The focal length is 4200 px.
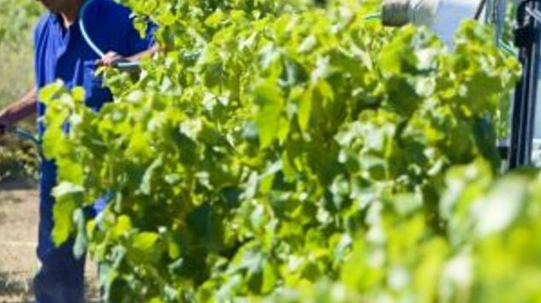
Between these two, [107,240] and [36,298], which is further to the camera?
[36,298]

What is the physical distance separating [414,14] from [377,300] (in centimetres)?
1074

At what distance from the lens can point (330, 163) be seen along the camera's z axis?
10.9 m

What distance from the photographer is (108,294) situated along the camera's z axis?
11.5 m

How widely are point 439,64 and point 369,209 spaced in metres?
0.56

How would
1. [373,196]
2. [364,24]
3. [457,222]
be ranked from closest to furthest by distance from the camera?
1. [457,222]
2. [373,196]
3. [364,24]

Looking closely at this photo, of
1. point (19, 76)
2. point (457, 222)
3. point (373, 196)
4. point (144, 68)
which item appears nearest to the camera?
point (457, 222)

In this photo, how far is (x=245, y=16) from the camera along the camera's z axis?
711 inches

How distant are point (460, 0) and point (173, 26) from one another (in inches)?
56.3

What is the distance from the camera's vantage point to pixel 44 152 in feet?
38.7

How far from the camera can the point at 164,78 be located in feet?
51.5

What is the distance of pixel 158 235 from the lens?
38.1 ft

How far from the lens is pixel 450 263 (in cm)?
675

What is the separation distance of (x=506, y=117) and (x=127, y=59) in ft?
11.5

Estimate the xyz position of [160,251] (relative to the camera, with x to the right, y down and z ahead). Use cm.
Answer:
(-30, 27, 1151)

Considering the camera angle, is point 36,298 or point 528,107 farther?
point 36,298

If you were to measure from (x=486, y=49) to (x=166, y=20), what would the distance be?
723cm

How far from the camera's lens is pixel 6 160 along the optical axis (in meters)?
35.8

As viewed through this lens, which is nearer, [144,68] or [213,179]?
[213,179]

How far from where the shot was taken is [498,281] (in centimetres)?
571

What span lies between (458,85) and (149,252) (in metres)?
1.21

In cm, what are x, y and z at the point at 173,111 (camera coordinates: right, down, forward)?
(-28, -11, 1196)

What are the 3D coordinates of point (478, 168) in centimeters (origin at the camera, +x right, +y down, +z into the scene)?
(42, 3, 852)
